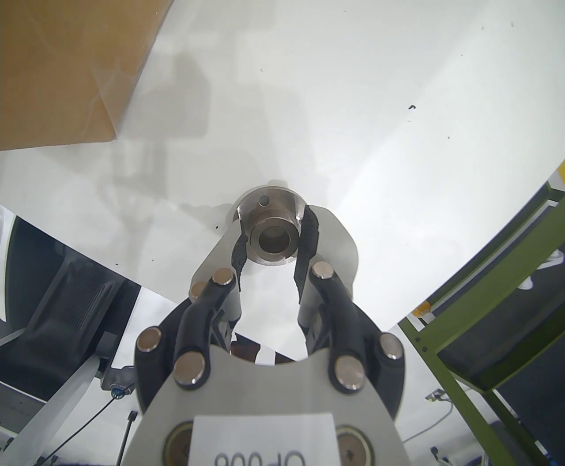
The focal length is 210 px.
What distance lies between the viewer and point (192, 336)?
0.06 meters

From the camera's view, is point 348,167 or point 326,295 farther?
point 348,167

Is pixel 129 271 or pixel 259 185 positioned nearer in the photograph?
pixel 259 185

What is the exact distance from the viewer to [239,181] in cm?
13.9

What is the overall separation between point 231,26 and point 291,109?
5.2 centimetres

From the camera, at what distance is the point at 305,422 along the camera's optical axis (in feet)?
0.15

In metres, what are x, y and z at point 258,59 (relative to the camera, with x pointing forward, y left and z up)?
(0.113, 0.008, 0.091)

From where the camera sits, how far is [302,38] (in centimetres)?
11.0

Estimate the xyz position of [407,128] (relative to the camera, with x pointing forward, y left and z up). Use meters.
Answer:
(0.128, -0.084, 0.060)

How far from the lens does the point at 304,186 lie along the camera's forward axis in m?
0.14

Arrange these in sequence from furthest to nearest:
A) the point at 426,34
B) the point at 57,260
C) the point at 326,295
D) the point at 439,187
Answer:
the point at 57,260, the point at 439,187, the point at 426,34, the point at 326,295

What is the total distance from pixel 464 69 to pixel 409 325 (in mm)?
571

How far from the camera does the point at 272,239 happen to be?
4.88 inches

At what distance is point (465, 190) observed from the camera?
0.14 meters

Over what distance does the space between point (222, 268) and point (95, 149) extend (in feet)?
0.39

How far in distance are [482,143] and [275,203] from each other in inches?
5.81

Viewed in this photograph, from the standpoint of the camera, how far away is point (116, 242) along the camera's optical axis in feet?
0.50

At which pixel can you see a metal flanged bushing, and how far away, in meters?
(270, 225), 0.120 meters
